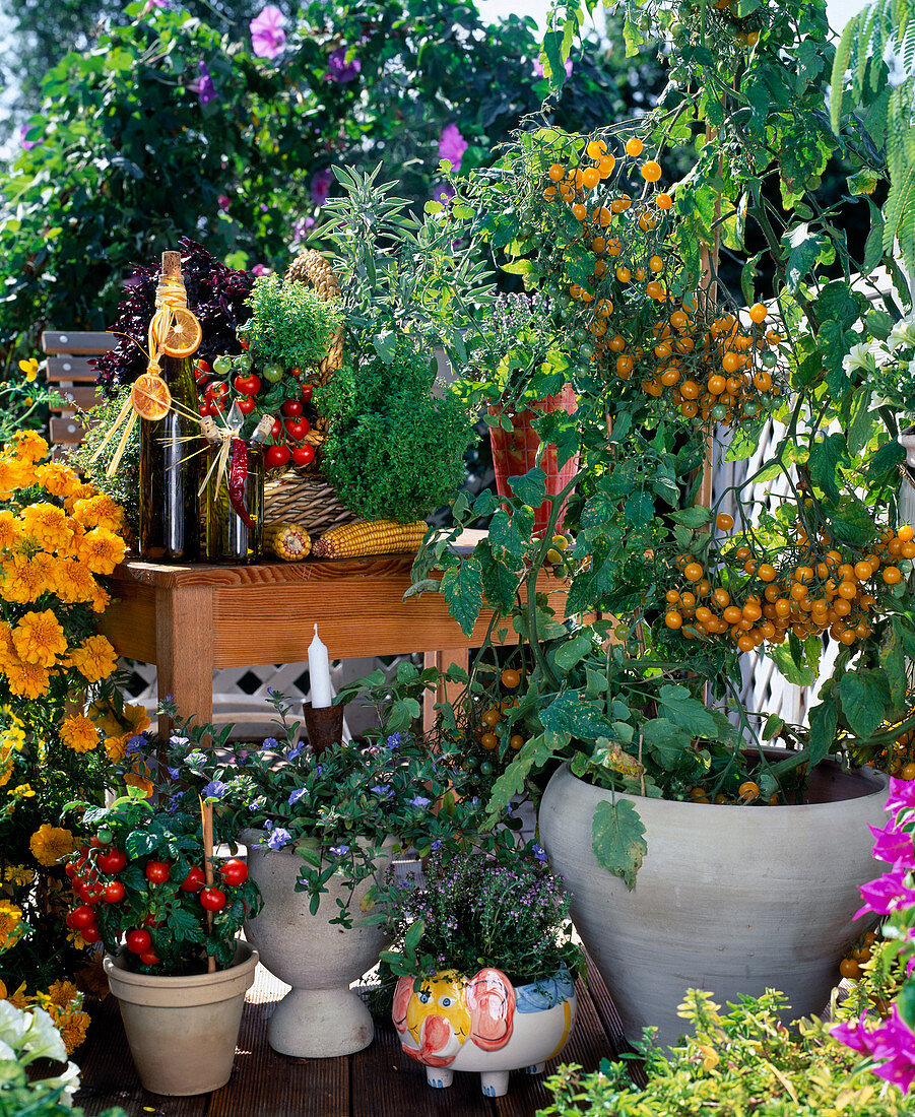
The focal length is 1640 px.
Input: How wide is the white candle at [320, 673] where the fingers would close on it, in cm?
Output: 2.2 cm.
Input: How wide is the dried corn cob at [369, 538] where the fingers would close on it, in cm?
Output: 3.9 cm.
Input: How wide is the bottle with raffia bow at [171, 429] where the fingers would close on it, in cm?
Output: 6.3 cm.
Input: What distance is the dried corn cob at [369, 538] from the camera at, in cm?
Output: 181.9 cm.
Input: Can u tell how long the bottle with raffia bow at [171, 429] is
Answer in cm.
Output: 33.5 cm.
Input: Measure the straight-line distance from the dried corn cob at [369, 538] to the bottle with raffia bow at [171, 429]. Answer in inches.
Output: 9.7 in.
